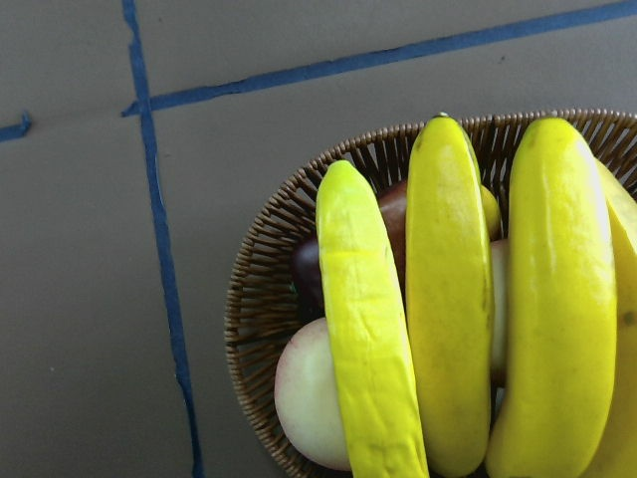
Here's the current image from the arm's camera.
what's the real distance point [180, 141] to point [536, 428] I'd say 0.270 m.
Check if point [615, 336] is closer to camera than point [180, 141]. Yes
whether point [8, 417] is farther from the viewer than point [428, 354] Yes
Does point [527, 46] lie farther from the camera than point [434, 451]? Yes
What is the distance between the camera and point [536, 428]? Approximately 0.190 m.
